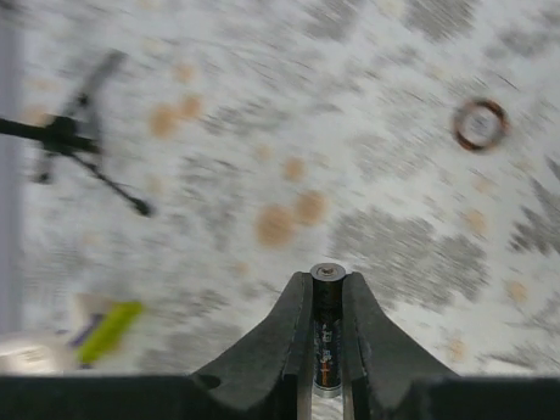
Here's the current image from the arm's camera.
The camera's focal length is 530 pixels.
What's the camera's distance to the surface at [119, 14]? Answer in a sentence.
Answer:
From the viewpoint of this photo, the surface at [119, 14] is 61.6 cm away.
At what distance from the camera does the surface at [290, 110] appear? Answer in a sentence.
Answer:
The camera is separated from the surface at [290, 110] by 47.5 cm.
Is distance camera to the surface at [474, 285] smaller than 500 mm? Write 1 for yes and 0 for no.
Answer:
1
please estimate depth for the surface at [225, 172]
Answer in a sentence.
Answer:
In this image, the depth of the surface at [225, 172] is roughly 51.1 cm.
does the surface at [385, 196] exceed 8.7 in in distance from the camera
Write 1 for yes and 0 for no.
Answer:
1
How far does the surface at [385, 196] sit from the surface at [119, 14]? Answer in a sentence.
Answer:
The surface at [385, 196] lies at a distance from the surface at [119, 14] of about 39.2 cm.
